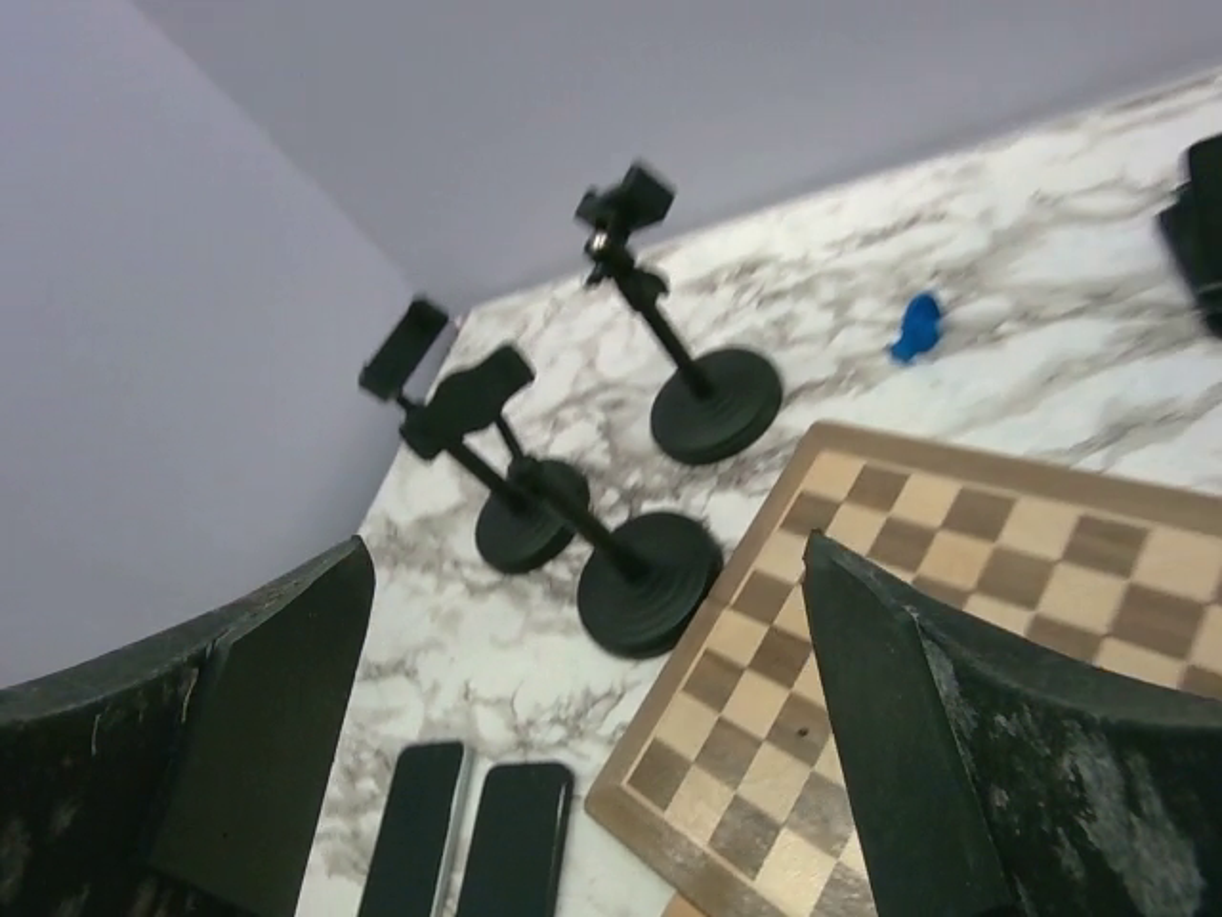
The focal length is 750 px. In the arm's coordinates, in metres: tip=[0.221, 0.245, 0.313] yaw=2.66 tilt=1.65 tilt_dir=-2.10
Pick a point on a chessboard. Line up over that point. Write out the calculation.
Chessboard: pixel (718, 788)
Spot straight below the gripper: (972, 912)
Error right in the image ≈ -0.102 m
Error up in the image ≈ 0.068 m
Image right, in the arm's axes = (cos(yaw), sin(yaw)) = (cos(2.66), sin(2.66)) = (-0.886, 0.463)
Image up, in the arm's axes = (-sin(yaw), cos(yaw)) = (-0.463, -0.886)
Move = error right × image right + error up × image up = -0.102 × (-0.886, 0.463) + 0.068 × (-0.463, -0.886) = (0.059, -0.107) m
Target = tip + move = (0.221, 0.245) + (0.059, -0.107) = (0.280, 0.138) m
Length of the move = √(0.059² + (-0.107)²) = 0.122 m
Lined up already (within 0.02 m)? 0.122 ≥ 0.02, so no
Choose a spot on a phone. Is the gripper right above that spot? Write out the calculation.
Phone: pixel (510, 877)
Spot straight below the gripper: (972, 912)
Error right in the image ≈ -0.252 m
Error up in the image ≈ 0.052 m
Image right, in the arm's axes = (cos(yaw), sin(yaw)) = (cos(2.66), sin(2.66)) = (-0.886, 0.463)
Image up, in the arm's axes = (-sin(yaw), cos(yaw)) = (-0.463, -0.886)
Move = error right × image right + error up × image up = -0.252 × (-0.886, 0.463) + 0.052 × (-0.463, -0.886) = (0.199, -0.163) m
Target = tip + move = (0.221, 0.245) + (0.199, -0.163) = (0.420, 0.082) m
Length of the move = √(0.199² + (-0.163)²) = 0.257 m
Lined up (within 0.02 m)? 0.257 ≥ 0.02, so no
